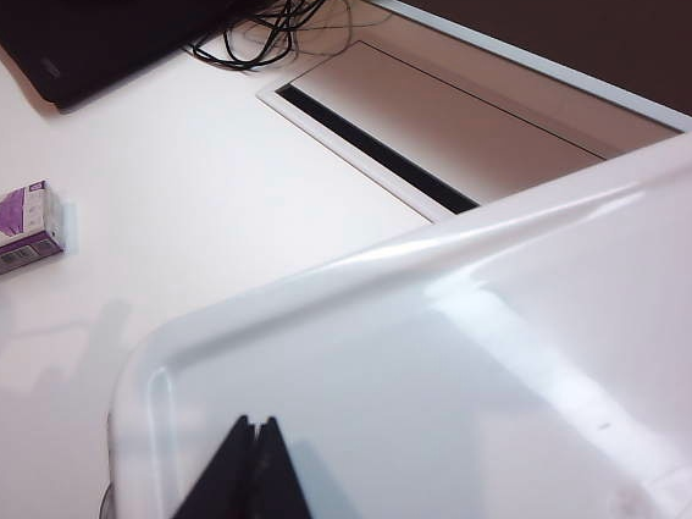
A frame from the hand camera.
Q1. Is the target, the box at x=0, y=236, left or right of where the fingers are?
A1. In the photo, the box is found to the left of the gripper.

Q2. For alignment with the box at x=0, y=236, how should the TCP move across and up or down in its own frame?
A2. In the gripper's own frame, pointing the fingers straight at the box at x=0, y=236 calls for a shift of 19 centimetres left and 11 centimetres down.

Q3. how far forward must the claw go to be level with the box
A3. Moving straight along its axis, the tool tip reaches the level of the box after 23 centimetres.

